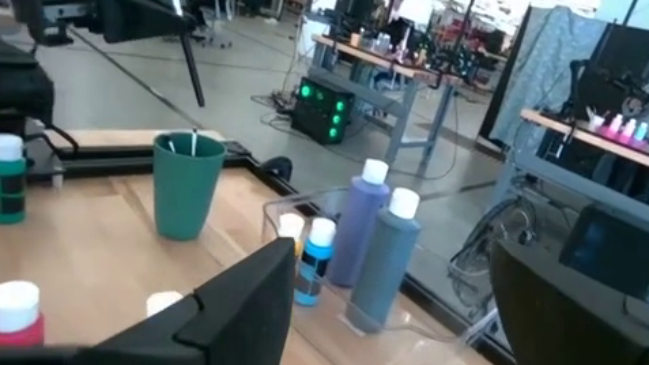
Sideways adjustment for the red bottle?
left 23.1 cm
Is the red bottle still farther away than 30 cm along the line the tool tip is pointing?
no
